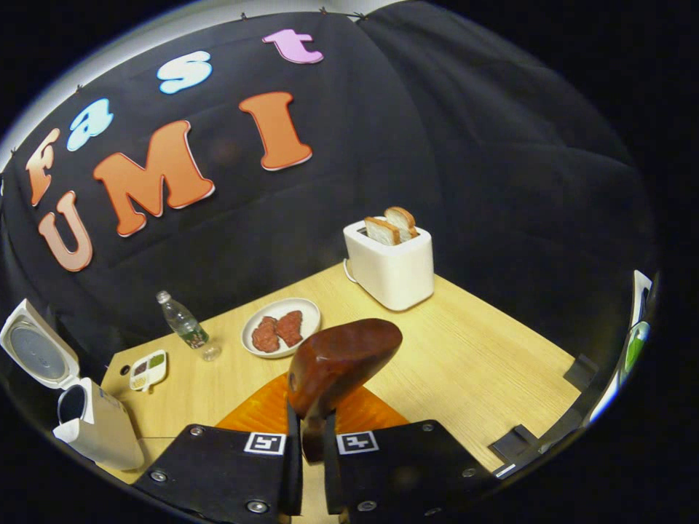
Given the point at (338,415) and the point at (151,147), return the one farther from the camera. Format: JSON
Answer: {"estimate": "point at (151,147)"}
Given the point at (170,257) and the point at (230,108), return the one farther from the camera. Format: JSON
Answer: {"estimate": "point at (170,257)"}
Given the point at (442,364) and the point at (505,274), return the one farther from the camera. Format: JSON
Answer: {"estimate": "point at (505,274)"}
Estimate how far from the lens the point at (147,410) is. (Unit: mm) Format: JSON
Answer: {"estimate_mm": 288}
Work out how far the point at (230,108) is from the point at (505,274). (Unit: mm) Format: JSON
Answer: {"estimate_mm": 1104}
